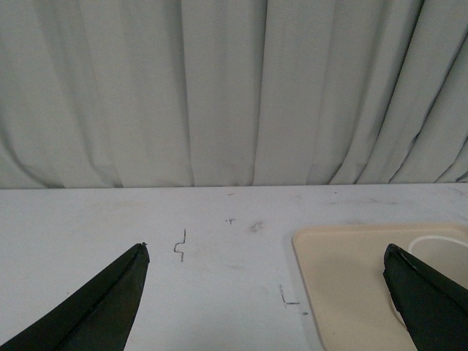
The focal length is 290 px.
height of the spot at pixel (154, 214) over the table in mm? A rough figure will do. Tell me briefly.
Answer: It's 0 millimeters up.
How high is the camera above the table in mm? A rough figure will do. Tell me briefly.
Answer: It's 317 millimeters up.
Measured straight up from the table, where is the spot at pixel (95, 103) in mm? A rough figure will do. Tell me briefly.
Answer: It's 186 millimeters up.
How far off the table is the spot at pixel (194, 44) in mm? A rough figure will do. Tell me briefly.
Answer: It's 275 millimeters up.
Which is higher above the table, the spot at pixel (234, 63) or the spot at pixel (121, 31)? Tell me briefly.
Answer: The spot at pixel (121, 31) is higher.
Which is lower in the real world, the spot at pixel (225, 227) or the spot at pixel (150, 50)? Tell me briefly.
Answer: It's the spot at pixel (225, 227).
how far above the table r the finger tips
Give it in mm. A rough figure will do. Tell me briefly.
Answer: The tips are 248 millimeters up.
